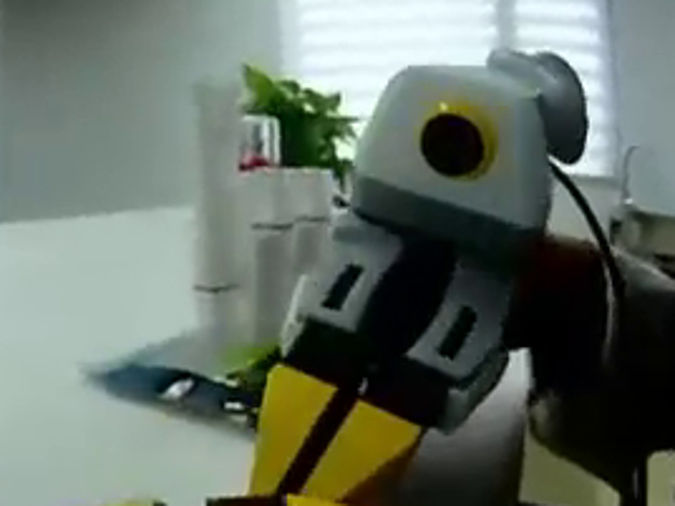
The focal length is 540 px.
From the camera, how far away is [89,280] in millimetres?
550

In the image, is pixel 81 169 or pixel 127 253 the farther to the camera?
pixel 81 169

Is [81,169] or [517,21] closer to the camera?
[517,21]

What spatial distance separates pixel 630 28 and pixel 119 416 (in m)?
2.74

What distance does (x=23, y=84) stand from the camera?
330.4 centimetres

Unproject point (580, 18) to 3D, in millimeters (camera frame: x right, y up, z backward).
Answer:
(1244, 1103, -2240)

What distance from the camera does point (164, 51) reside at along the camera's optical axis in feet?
9.54

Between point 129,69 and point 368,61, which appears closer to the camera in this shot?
point 368,61

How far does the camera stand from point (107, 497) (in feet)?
0.57

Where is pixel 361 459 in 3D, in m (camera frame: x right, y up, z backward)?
(0.008, -0.053, -0.133)

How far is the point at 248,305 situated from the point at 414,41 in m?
2.42

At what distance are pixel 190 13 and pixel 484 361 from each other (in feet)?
10.35

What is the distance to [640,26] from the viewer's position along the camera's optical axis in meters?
2.14

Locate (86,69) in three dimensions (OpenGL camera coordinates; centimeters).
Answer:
(-160.3, 124.1, -310.1)

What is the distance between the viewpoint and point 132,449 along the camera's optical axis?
0.21m

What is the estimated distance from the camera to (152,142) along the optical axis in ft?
9.85

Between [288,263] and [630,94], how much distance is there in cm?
246.7

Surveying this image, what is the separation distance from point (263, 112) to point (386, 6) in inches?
65.93

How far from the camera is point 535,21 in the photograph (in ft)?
7.59

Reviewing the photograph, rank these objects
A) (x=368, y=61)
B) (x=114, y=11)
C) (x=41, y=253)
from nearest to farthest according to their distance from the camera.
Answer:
(x=41, y=253)
(x=368, y=61)
(x=114, y=11)

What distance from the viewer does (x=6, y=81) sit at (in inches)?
132.91

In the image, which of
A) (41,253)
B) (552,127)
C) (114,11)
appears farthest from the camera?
(114,11)

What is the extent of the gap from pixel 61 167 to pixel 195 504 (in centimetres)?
362.3
